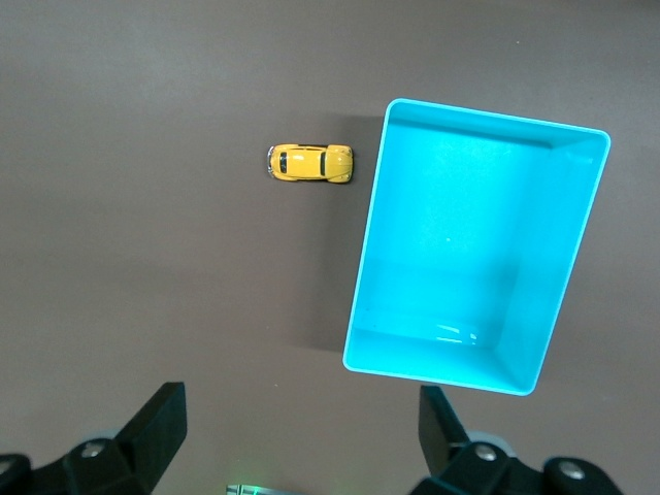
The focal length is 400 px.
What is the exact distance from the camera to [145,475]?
118 mm

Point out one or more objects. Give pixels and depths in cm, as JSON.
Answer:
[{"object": "car", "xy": [309, 163], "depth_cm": 51.0}, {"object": "bin", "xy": [453, 237], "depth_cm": 55.7}]

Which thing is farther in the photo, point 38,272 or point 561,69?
point 38,272

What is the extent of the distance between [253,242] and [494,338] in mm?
379

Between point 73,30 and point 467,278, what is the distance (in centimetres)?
62.2

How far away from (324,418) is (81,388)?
385mm

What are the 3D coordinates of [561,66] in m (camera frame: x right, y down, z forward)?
(0.293, -0.233, 0.505)

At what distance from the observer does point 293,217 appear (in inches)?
21.95

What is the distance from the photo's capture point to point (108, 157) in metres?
0.54

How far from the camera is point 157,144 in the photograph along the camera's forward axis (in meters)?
0.54

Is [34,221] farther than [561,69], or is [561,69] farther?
[34,221]

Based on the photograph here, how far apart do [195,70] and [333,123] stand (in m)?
0.19

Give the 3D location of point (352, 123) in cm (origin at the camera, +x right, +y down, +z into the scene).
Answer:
(2.6, -16.7, 52.8)

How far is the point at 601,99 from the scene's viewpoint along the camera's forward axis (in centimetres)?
51.2

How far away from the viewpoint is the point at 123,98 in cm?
52.7

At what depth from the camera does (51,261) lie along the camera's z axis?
579 mm

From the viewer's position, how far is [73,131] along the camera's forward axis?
1.765 feet
